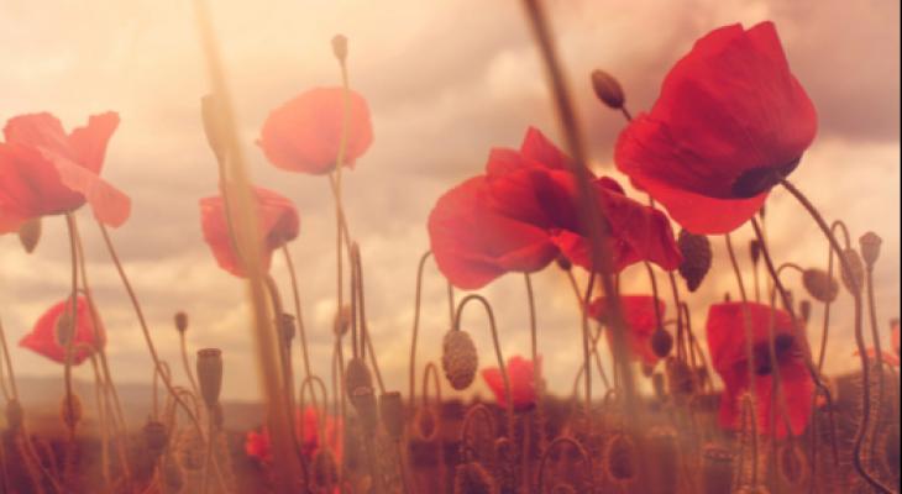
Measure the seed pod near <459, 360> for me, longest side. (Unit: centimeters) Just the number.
1.9
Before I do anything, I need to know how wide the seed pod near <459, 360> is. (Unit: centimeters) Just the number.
1.2
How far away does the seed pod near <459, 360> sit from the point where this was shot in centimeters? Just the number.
49.5
